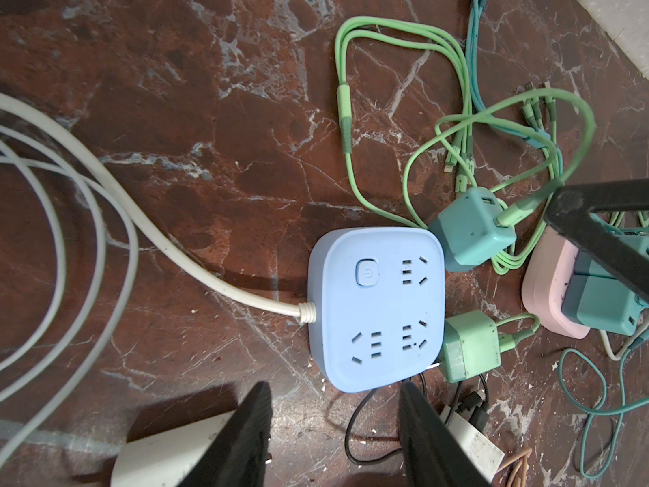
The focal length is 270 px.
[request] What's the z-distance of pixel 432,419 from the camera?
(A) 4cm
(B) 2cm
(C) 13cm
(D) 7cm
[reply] (D) 7cm
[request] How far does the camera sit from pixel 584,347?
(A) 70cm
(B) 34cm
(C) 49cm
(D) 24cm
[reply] (B) 34cm
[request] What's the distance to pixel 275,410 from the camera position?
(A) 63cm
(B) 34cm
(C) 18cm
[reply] (C) 18cm
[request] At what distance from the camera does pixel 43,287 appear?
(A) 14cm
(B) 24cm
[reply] (A) 14cm
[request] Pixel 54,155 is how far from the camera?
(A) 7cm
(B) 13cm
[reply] (B) 13cm
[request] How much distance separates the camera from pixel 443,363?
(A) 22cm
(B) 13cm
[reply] (A) 22cm
